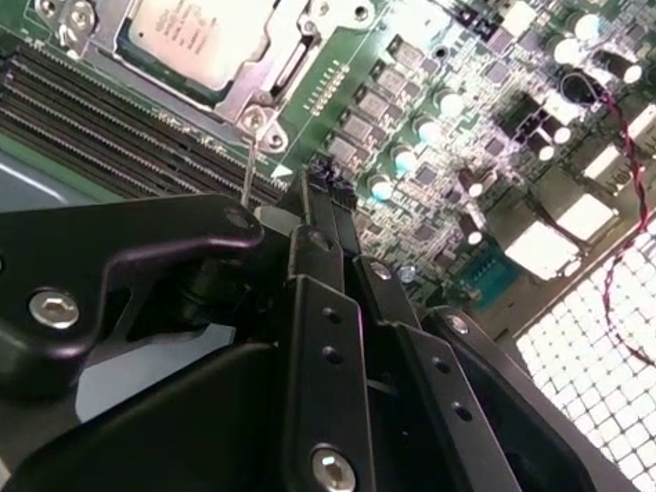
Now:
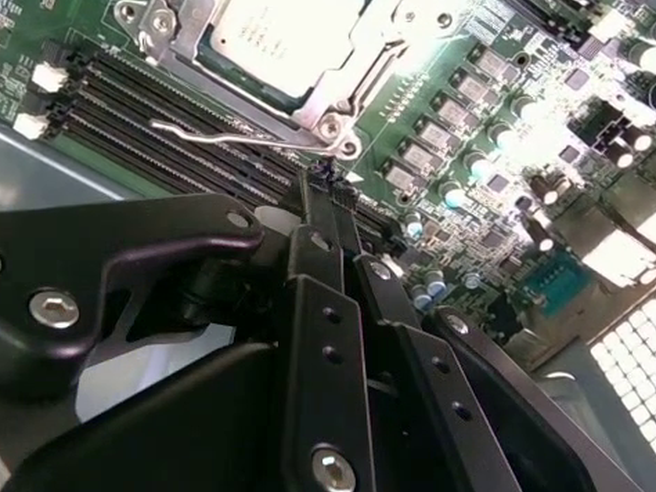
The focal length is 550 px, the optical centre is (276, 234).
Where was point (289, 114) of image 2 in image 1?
[212, 107]
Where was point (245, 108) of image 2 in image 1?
[170, 101]
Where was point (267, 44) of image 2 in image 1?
[184, 38]
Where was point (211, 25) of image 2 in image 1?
[128, 19]
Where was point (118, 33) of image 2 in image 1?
[40, 28]
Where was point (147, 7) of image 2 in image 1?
[65, 1]
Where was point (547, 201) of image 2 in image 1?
[472, 193]
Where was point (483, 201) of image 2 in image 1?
[413, 194]
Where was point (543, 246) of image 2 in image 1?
[471, 239]
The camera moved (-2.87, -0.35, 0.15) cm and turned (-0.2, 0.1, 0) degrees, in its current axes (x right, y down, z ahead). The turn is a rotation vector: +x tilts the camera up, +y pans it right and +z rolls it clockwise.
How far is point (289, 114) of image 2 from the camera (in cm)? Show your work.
Match in image 1: (212, 107)
Lens distortion: small
Without the rotation = (212, 107) rotated by (0.2, -0.1, 0) degrees = (211, 105)
Shift in x = 211 - 289 = -78 px
Pixels from centre = 211 - 276 = -65 px
Depth = (focal length * move right - pixels from centre * move ahead) / shift = (550 * (-2.87) - (-65) * 0.15) / (-78) = (-1578.5 - (-9.75)) / (-78) = -1568.75 / (-78) = 20.1 cm
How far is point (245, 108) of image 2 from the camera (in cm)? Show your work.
Match in image 1: (170, 101)
Lens distortion: small
Without the rotation = (170, 101) rotated by (0.2, -0.1, 0) degrees = (169, 99)
Shift in x = 169 - 245 = -76 px
Pixels from centre = 169 - 276 = -107 px
Depth = (focal length * move right - pixels from centre * move ahead) / shift = (550 * (-2.87) - (-107) * 0.15) / (-76) = (-1578.5 - (-16.05)) / (-76) = -1562.45 / (-76) = 20.6 cm
